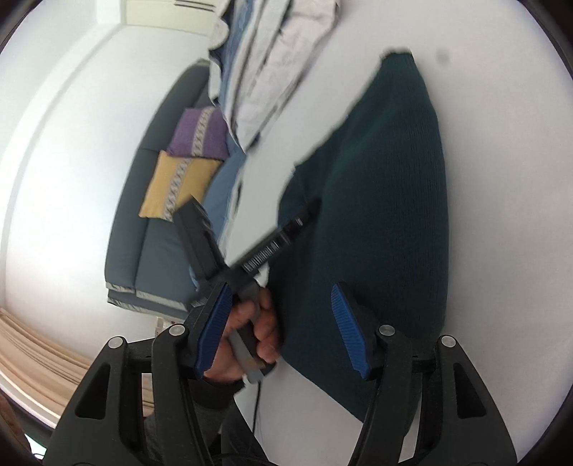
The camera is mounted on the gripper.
(1) Farther one, point 471,199 or the grey sofa at 143,222?
A) point 471,199 B) the grey sofa at 143,222
Solution: B
(2) What's the range from the camera to the purple cushion at 199,134?
A) 1.224 m B) 1.812 m
Solution: A
(3) is the yellow cushion at 176,186 more distant from the lens than point 292,280
A) No B) Yes
Solution: B
(4) Compared to point 258,63, how much farther from the lens is point 100,205?
A) 0.476 m B) 0.783 m C) 1.288 m
Solution: B
(5) Please give distance of the grey sofa at 143,222 from the yellow cushion at 176,186.
A) 1.135 m B) 0.379 m C) 1.964 m D) 0.656 m
Solution: B
(6) Can you tell how far point 435,76 is from the camera?
A) 0.117 m B) 0.189 m C) 0.073 m D) 0.045 m
Solution: A
(7) Is point 135,327 less than 3.3 m from the camera?
A) No B) Yes
Solution: B
